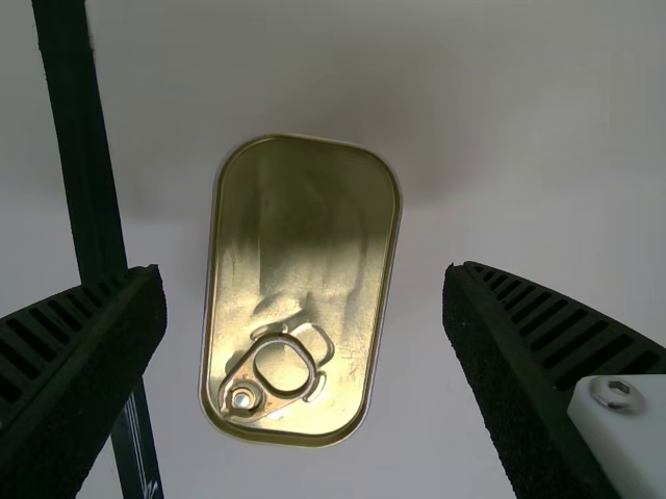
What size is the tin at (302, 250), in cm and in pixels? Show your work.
Real size ≈ 10.1 cm
Endpoints: (283, 444), (314, 138)
Size in the image = √((314 − 283)² + (444 − 138)²) = 308 px
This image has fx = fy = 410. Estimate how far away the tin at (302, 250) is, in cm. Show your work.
Distance = focal length × real size ÷ size in the image = 410 × 10.1 ÷ 308 = 13.4 cm
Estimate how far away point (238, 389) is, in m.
0.135
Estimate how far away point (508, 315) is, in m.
0.089
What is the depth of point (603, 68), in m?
0.168
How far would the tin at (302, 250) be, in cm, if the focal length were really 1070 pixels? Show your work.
Distance = focal length × real size ÷ size in the image = 1070 × 10.1 ÷ 308 = 35.1 cm
